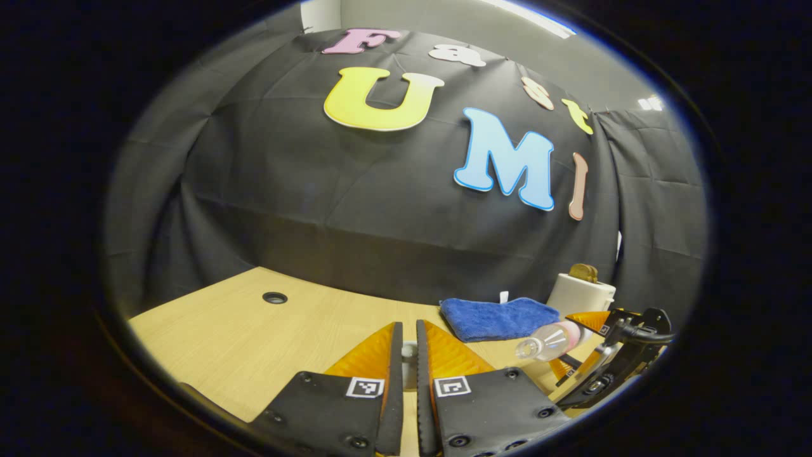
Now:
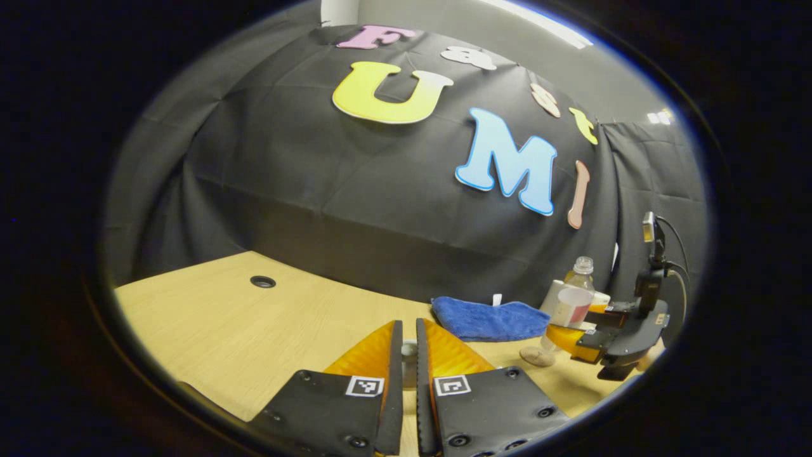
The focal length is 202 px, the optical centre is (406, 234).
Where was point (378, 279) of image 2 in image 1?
[386, 286]
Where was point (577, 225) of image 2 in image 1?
[579, 216]
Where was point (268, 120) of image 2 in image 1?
[261, 135]
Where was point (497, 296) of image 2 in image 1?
[504, 293]
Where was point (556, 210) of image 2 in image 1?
[557, 204]
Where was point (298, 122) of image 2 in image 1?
[292, 135]
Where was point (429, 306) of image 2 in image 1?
[437, 308]
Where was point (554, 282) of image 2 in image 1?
[560, 275]
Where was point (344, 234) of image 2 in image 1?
[349, 244]
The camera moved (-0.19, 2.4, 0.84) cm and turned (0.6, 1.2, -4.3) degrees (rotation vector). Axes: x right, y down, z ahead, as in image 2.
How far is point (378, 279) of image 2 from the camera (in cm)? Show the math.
Same point in image 1: (386, 286)
Lens distortion: small
Corrected for the turn = (386, 286) rotated by (-0.6, -1.2, 4.3) degrees = (378, 287)
Disparity in y = 287 - 279 = 8 px, too small to triangulate
Estimated depth ≈ 52.2 cm
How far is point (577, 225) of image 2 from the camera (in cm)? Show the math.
Same point in image 1: (579, 216)
Lens distortion: too large to triangulate
Estimated depth ≈ 58.2 cm
